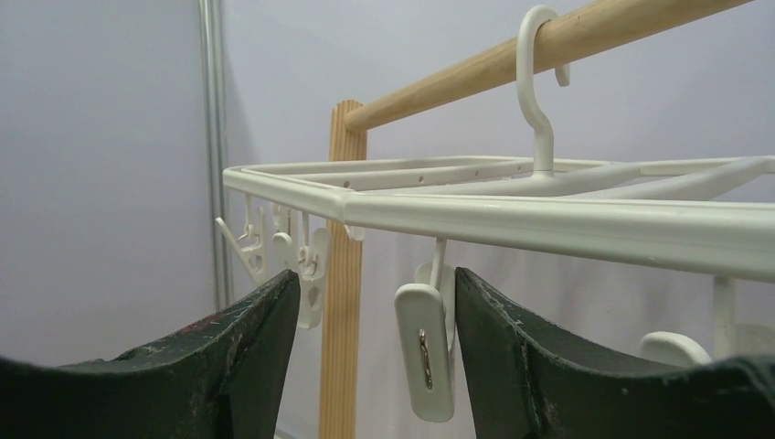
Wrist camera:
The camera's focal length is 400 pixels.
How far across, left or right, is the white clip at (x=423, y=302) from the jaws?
right: 1.7 centimetres

